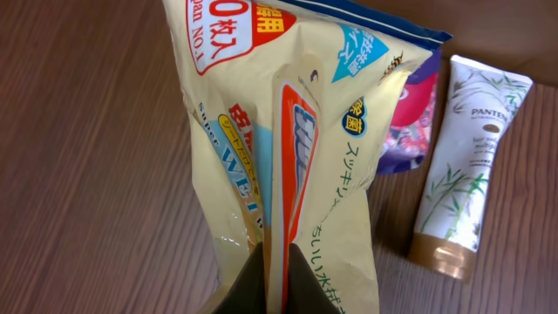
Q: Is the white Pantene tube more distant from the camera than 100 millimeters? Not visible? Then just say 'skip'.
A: yes
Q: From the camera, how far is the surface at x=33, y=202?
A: 280 millimeters
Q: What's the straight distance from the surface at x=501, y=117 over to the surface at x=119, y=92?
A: 379 millimeters
